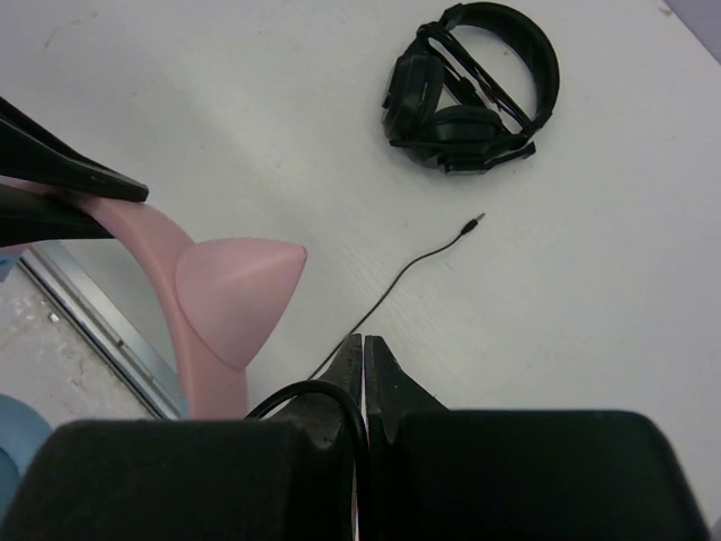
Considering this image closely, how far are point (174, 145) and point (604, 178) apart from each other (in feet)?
1.524

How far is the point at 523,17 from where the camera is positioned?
0.461 meters

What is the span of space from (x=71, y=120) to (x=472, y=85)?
16.06 inches

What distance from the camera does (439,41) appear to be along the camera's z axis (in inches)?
17.13

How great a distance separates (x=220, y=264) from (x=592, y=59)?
52.7 centimetres

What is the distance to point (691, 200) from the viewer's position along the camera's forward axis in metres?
0.506

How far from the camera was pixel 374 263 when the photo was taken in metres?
0.454

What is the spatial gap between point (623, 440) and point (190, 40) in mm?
531

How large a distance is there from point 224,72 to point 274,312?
379 millimetres

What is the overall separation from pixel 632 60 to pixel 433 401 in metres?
0.590

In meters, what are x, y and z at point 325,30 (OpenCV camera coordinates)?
(-0.044, -0.261, 0.473)

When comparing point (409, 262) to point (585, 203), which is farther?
point (585, 203)

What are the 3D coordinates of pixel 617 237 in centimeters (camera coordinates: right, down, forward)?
(28.0, -4.1, 49.0)

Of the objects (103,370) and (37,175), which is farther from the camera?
(103,370)

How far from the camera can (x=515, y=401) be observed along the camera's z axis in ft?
1.497

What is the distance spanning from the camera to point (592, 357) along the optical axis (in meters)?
0.471

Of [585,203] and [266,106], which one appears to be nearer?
[266,106]

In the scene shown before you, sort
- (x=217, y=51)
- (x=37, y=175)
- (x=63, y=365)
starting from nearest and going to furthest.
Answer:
1. (x=37, y=175)
2. (x=63, y=365)
3. (x=217, y=51)

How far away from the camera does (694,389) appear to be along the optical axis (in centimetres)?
48.2

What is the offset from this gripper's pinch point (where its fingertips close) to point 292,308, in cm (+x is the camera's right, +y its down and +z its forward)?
(-7.1, 1.1, 29.1)

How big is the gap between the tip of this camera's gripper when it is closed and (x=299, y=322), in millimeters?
298

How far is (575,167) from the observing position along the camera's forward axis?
492 mm

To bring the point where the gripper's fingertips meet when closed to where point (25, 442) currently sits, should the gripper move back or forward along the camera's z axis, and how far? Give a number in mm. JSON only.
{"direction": "forward", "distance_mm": 70}

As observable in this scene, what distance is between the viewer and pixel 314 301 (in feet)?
1.451

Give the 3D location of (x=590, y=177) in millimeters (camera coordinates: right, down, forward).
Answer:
(252, -108, 494)

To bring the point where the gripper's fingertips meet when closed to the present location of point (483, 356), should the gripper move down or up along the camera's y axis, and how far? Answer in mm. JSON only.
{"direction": "down", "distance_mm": 63}

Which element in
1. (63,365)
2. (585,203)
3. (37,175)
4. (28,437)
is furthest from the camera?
(585,203)
